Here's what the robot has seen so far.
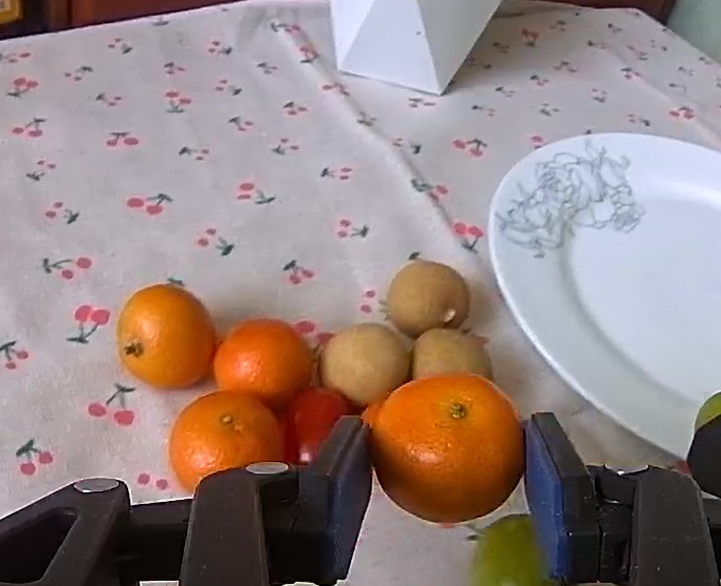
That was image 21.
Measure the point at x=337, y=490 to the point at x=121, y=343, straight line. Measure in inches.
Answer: 5.3 inches
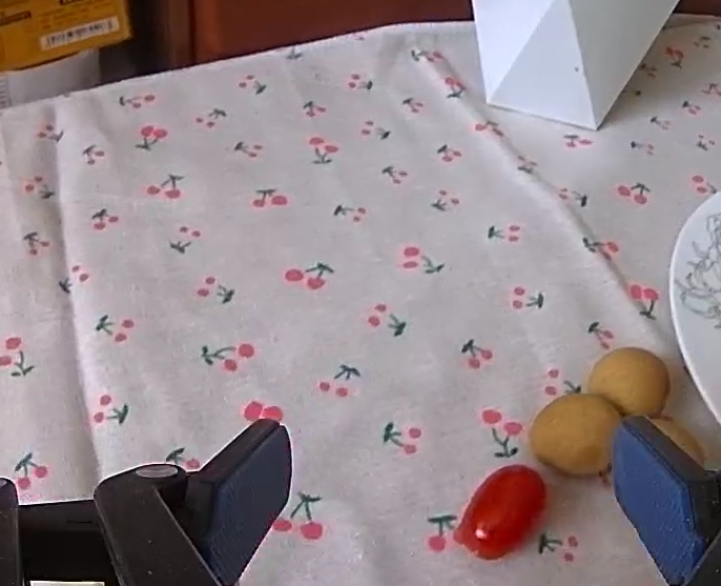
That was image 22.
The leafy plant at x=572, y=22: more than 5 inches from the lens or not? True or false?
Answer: true
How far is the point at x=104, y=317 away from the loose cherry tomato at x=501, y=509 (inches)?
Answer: 5.9 inches
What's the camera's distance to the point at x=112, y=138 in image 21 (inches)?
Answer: 12.8 inches
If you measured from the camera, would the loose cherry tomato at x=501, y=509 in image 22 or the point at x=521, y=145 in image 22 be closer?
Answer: the loose cherry tomato at x=501, y=509 in image 22
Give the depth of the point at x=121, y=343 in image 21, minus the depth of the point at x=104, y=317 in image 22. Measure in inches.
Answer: -1.5 inches
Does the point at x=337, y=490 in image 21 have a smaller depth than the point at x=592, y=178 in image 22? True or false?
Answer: true
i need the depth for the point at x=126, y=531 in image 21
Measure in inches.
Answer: 3.7 inches
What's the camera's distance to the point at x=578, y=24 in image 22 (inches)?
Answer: 12.4 inches
